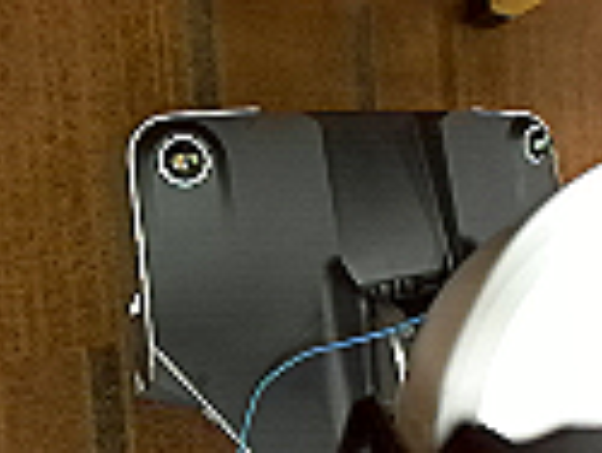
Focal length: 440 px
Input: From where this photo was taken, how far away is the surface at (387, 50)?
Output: approximately 0.919 m
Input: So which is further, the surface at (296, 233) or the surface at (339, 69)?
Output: the surface at (339, 69)
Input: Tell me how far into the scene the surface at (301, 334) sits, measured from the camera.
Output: approximately 0.490 m
